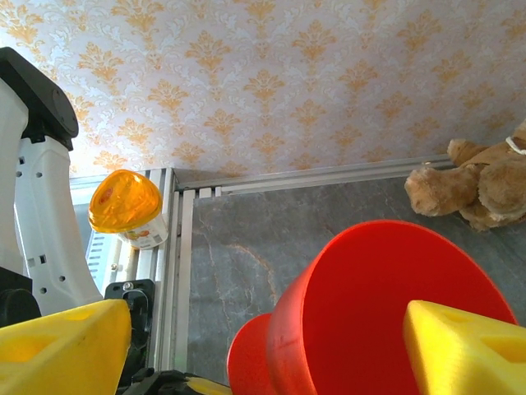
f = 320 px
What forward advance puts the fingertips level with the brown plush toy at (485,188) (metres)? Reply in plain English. Only counting the approach direction, the brown plush toy at (485,188) is forward of the fingertip plane by 0.273 metres.
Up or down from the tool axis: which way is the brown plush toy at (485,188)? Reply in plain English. For pointing at the brown plush toy at (485,188), the required vertical shift in gripper coordinates is down.
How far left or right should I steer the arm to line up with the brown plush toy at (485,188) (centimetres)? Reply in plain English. Compared with the fingertips, the brown plush toy at (485,188) sits off to the side by 25.8 centimetres to the right.
